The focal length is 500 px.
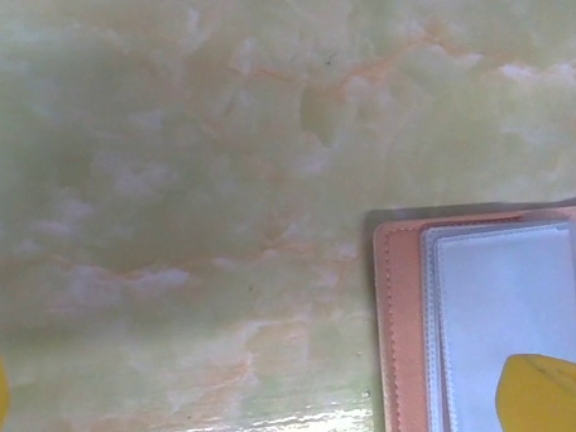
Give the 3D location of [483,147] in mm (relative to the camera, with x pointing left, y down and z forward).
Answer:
(-72, -26, 189)

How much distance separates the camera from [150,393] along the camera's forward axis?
0.149 metres

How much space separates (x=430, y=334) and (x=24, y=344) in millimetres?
127

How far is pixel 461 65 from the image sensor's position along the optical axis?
0.186m

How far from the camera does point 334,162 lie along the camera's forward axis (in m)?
0.169

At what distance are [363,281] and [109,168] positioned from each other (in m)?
0.091

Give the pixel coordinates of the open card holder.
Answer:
[498,356]

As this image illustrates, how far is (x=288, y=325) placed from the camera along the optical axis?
164 mm

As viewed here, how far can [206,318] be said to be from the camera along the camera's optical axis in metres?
0.155

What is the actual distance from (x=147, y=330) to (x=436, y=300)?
95mm

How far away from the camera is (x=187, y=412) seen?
0.153 metres

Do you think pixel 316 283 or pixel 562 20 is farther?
pixel 562 20

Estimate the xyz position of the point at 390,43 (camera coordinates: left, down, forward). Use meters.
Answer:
(-0.036, -0.061, 0.177)

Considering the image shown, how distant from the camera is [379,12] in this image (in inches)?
6.92

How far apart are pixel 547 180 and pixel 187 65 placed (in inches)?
5.61

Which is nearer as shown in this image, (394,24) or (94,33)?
(94,33)

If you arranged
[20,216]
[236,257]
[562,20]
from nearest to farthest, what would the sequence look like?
1. [20,216]
2. [236,257]
3. [562,20]

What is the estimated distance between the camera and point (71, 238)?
0.142 metres
